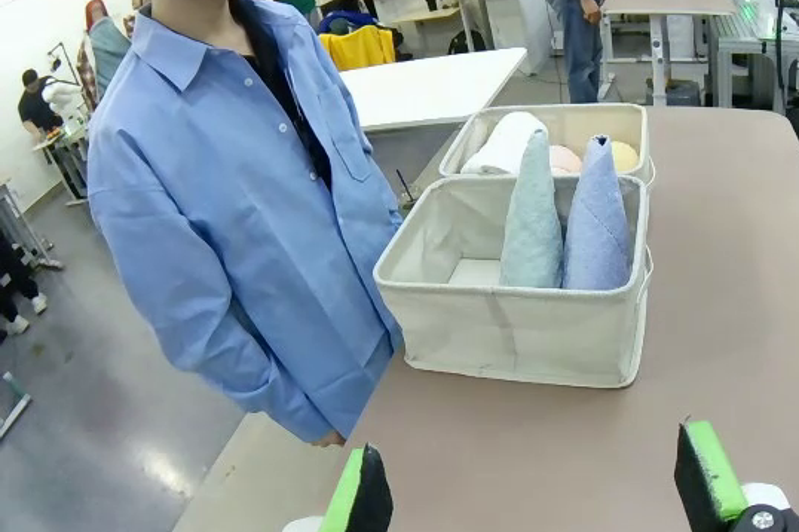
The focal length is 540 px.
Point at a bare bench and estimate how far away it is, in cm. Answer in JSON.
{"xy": [743, 300], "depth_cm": 62.5}
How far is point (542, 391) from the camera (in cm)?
58.5
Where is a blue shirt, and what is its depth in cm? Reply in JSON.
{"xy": [222, 196], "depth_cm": 48.0}
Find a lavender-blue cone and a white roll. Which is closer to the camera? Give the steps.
Lavender-blue cone: pixel (597, 222), depth ≈ 57.8 cm
White roll: pixel (504, 146), depth ≈ 76.4 cm
Comparison: 57.8 < 76.4
Closer to the camera: lavender-blue cone
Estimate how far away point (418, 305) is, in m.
0.566
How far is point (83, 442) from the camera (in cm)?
186.6
